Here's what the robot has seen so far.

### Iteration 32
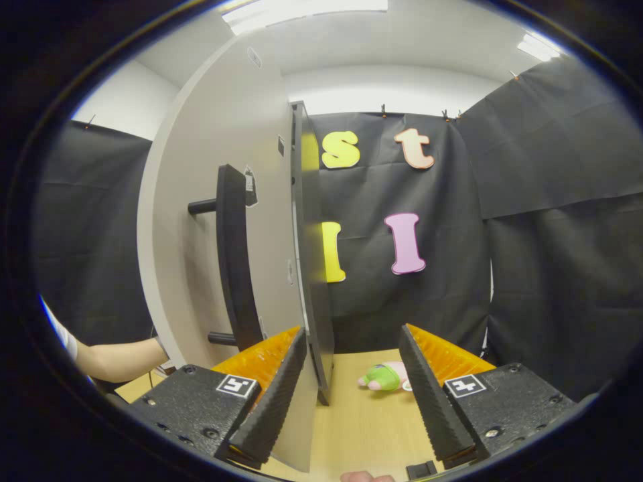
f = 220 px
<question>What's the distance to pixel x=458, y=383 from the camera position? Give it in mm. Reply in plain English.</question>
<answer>Pixel x=458, y=383 sits about 53 mm away.</answer>
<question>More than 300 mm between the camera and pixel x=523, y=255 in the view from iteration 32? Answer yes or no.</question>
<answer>Yes</answer>
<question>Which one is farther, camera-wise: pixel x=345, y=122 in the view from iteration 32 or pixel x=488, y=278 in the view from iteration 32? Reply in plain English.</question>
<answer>pixel x=345, y=122 in the view from iteration 32</answer>

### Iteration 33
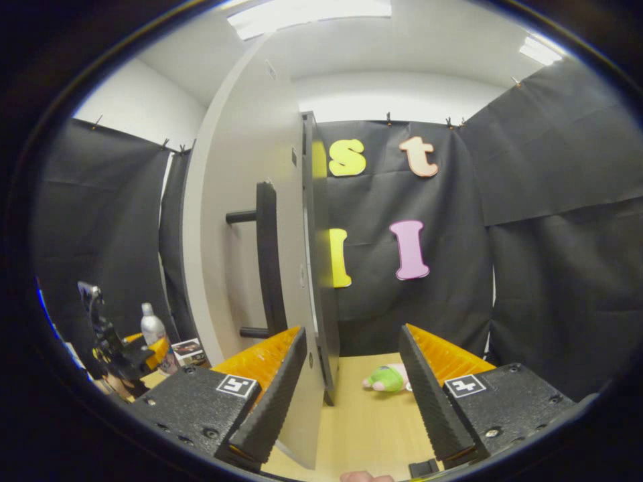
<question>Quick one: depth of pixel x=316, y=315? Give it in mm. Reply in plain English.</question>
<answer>It's about 421 mm away.</answer>
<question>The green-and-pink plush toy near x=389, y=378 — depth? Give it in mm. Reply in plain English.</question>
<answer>It's 436 mm away.</answer>
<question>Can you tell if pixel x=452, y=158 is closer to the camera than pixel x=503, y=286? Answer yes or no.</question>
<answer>No</answer>
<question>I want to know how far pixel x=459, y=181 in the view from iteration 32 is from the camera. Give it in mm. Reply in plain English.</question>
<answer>784 mm.</answer>
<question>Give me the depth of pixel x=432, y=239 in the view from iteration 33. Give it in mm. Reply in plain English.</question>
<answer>It's 819 mm away.</answer>
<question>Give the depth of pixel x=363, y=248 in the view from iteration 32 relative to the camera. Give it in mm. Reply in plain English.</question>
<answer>859 mm.</answer>
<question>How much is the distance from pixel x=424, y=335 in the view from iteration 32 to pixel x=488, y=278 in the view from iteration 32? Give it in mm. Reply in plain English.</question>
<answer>Straight line: 913 mm.</answer>
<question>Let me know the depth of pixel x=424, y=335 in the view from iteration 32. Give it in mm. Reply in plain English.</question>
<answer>Approximately 111 mm.</answer>
